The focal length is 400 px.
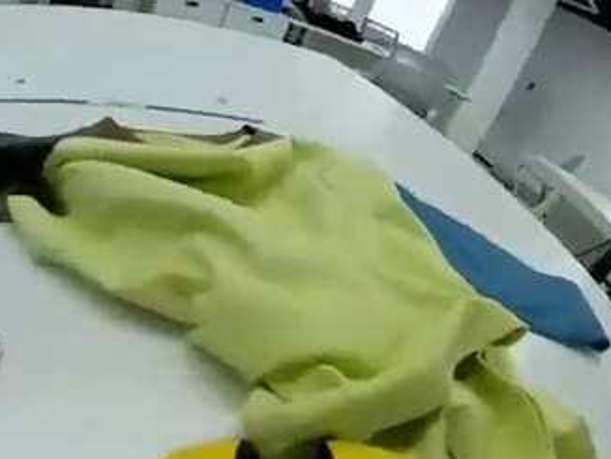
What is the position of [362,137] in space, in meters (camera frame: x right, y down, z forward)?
(0.068, -0.109, 0.455)

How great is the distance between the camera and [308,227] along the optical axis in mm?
219

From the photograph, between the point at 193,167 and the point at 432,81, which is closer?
the point at 193,167

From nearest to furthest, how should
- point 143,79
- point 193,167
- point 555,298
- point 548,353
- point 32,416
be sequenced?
point 32,416
point 193,167
point 548,353
point 555,298
point 143,79

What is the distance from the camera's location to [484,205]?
0.46 m

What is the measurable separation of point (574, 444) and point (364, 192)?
20.3 centimetres

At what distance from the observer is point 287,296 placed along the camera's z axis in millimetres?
141

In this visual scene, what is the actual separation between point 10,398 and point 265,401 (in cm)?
8.5

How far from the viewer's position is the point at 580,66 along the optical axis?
145.01 inches

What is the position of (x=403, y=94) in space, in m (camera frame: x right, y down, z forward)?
(0.669, -0.923, 2.527)

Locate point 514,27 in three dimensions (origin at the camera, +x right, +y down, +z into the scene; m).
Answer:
(2.260, -2.239, 3.438)

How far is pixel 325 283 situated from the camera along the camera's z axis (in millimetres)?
152

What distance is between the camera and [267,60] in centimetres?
63.5

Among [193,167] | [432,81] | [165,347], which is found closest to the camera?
[165,347]

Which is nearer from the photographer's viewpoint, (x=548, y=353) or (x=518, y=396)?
(x=518, y=396)

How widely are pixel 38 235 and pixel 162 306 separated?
6.5cm

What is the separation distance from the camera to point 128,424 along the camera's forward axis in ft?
0.34

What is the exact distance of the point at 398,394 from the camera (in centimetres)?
12.2

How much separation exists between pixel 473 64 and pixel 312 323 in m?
4.40

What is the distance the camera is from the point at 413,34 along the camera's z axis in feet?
16.08

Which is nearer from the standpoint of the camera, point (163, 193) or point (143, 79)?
point (163, 193)

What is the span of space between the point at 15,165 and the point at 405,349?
19.2 centimetres

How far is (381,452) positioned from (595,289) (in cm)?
50.9
